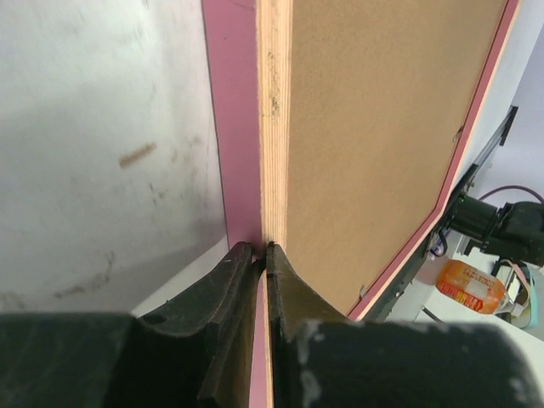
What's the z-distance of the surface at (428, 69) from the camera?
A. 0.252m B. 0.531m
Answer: A. 0.252m
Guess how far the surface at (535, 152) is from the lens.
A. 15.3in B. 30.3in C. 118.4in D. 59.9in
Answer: B. 30.3in
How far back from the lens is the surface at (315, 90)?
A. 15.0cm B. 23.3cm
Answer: A. 15.0cm
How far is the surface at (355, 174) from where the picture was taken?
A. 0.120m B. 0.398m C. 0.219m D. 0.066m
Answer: C. 0.219m
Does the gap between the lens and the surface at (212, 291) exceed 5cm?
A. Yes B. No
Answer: A. Yes
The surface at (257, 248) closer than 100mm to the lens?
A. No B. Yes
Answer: A. No
